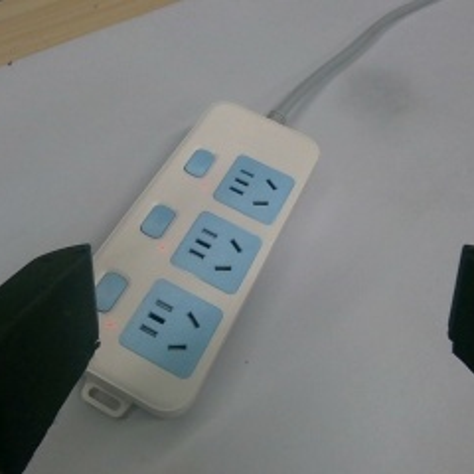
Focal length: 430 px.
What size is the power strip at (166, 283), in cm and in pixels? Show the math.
True span ≈ 17.3 cm
Opposite edges: (102, 409), (254, 113)
Apparent span = √((254 - 102)² + (409 - 113)²) = 333 px
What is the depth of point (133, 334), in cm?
18.2
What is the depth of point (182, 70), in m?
0.302
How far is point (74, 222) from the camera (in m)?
0.236
